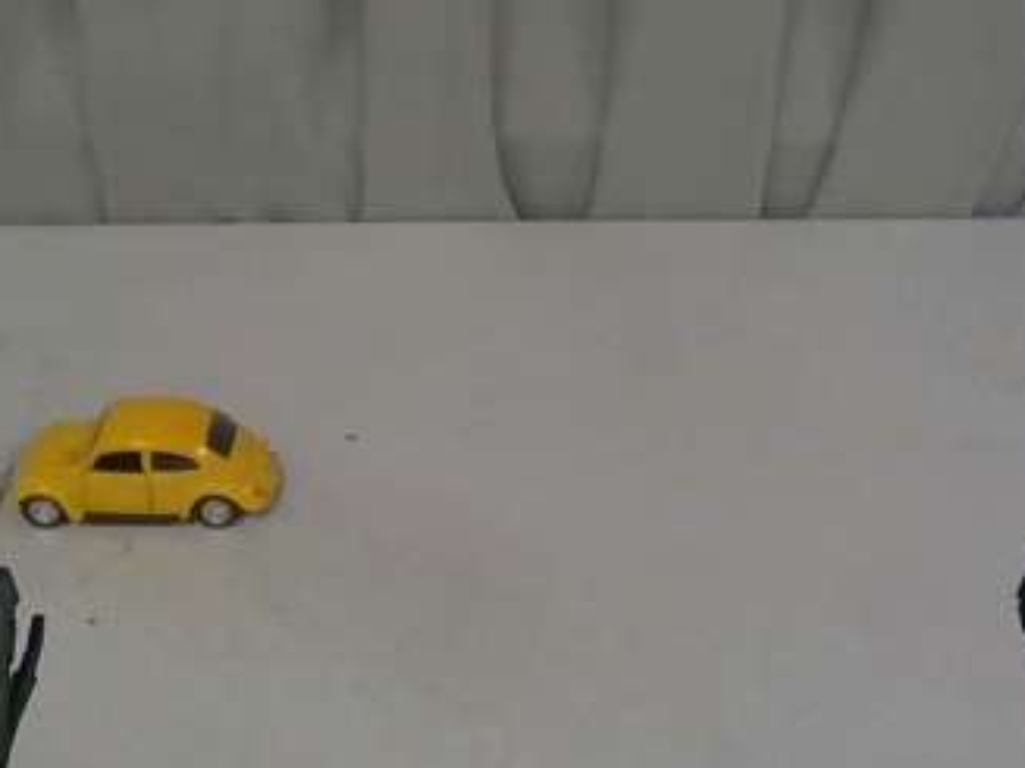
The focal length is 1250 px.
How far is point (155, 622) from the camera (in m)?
0.449
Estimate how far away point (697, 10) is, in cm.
58.6
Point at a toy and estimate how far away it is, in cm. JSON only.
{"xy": [164, 456], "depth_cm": 44.9}
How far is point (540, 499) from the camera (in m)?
0.507
